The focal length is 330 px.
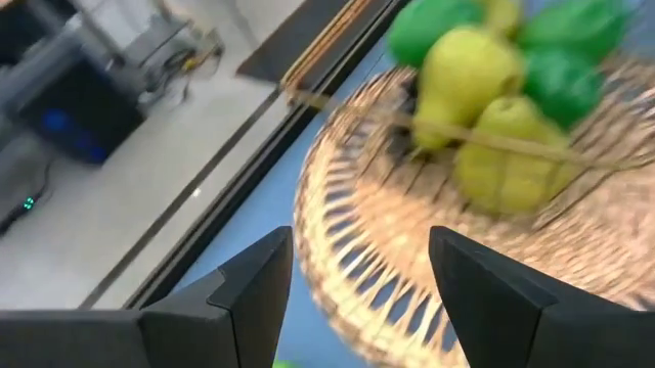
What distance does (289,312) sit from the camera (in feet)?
0.919

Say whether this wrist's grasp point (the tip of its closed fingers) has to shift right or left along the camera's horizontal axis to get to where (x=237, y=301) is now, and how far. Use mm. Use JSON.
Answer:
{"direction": "left", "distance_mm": 28}

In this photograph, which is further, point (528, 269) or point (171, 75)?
point (171, 75)

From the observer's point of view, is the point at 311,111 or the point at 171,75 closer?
the point at 311,111

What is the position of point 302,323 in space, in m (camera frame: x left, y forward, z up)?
(0.023, 0.271, -0.112)

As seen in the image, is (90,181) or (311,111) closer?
(311,111)

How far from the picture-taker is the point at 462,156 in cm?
24.1

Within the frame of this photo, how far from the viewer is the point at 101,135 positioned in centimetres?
203.2

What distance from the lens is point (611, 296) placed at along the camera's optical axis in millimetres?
215

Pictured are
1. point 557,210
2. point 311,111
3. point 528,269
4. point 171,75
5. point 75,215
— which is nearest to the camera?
point 528,269

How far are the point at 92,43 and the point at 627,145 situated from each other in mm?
3168

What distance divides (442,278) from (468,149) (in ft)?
0.535

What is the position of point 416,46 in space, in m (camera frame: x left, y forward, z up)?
(-0.075, 0.289, 0.124)

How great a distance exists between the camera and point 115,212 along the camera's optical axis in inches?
69.34

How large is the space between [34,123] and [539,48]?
2.318 m

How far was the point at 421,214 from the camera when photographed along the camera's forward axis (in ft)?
0.943

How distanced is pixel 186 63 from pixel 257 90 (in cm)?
80.7

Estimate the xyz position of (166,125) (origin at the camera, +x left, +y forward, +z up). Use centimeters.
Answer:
(103.0, 207.1, 39.1)

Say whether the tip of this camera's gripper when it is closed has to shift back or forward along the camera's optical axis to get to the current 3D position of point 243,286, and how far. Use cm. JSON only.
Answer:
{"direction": "back", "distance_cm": 4.3}

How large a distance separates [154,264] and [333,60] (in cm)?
140.0

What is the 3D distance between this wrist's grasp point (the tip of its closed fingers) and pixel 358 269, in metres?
0.178

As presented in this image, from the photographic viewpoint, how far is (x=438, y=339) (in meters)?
0.228

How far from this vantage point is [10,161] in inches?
88.01

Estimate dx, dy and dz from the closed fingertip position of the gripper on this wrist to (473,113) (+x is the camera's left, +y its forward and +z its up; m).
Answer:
(-0.094, 0.131, 0.073)

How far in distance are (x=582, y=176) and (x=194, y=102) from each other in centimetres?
220.2

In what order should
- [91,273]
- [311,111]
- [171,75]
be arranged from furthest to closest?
[171,75]
[91,273]
[311,111]

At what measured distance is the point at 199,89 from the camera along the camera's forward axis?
2.185 m
